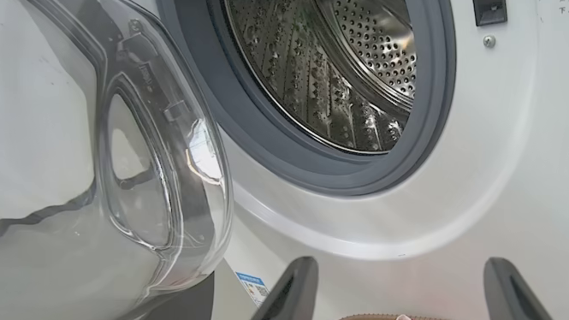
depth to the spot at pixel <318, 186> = 487 millimeters
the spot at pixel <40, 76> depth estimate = 297 millimeters
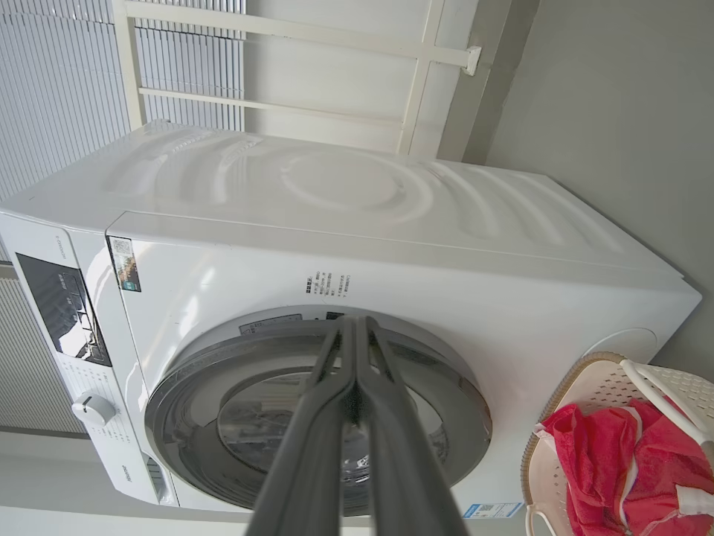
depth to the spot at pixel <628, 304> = 430 millimeters
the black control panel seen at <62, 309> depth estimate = 412 millimeters
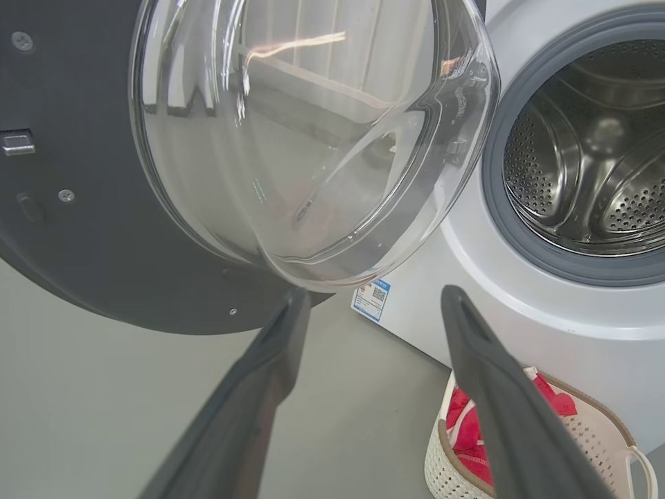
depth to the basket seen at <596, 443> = 484 millimeters
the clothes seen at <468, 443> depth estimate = 470 millimeters
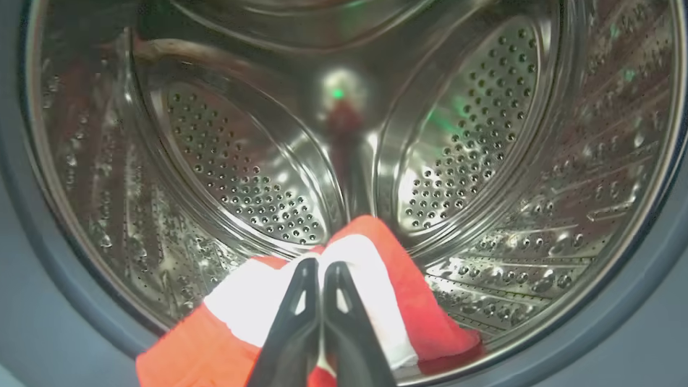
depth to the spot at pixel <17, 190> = 148 millimeters
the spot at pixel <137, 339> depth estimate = 192 millimeters
